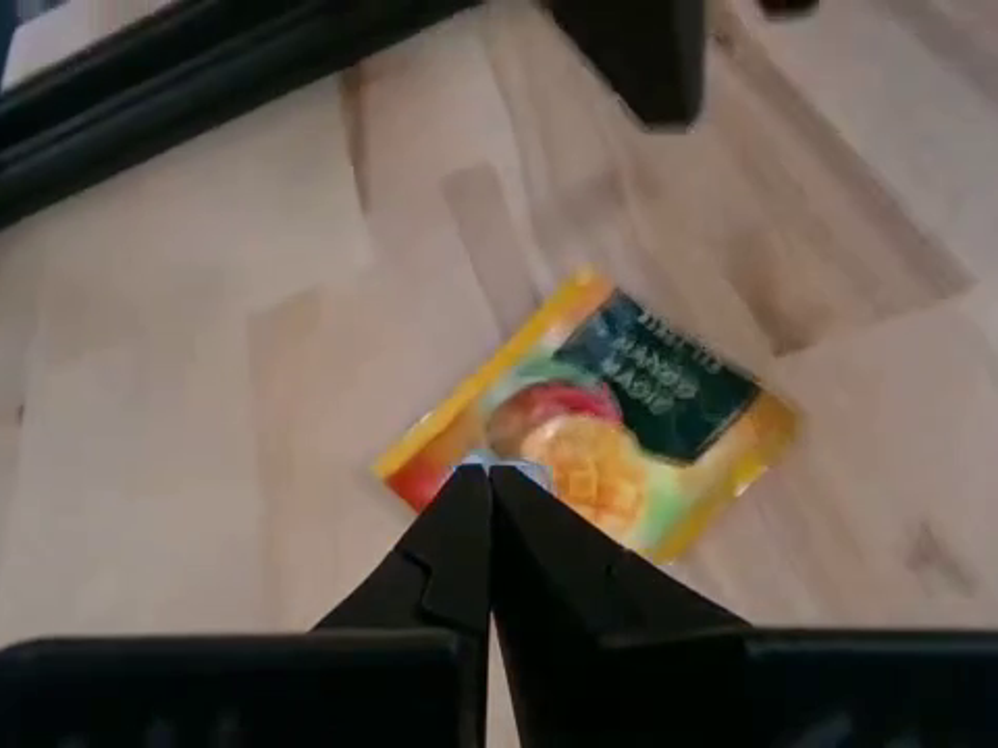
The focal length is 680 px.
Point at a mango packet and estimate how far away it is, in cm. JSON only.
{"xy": [601, 397], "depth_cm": 16.1}
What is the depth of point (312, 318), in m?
0.21
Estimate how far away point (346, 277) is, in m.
0.21
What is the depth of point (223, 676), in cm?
3.5
